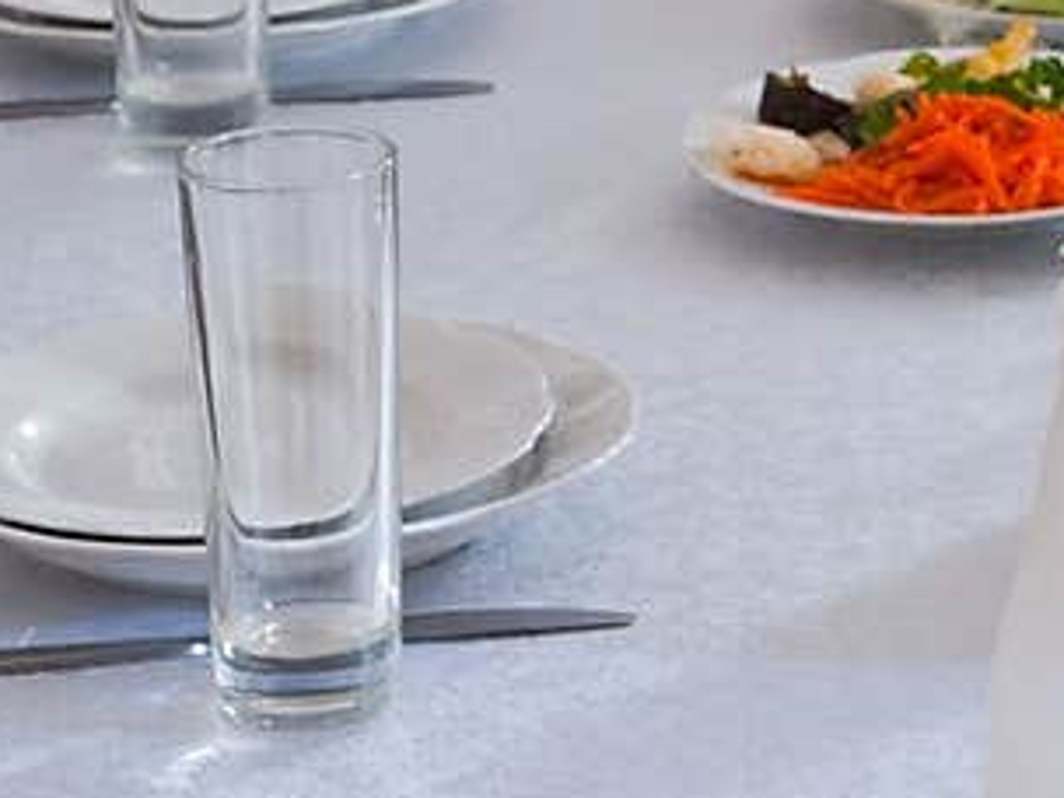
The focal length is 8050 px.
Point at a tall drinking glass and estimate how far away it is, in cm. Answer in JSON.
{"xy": [299, 418], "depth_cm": 238.4}
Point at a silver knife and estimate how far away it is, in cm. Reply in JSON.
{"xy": [197, 642], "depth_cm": 250.4}
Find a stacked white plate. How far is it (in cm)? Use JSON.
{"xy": [148, 460], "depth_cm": 258.3}
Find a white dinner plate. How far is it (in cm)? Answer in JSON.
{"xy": [432, 530], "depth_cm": 252.0}
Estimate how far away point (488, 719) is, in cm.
245.4
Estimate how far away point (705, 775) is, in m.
2.423
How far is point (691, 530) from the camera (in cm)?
257.8
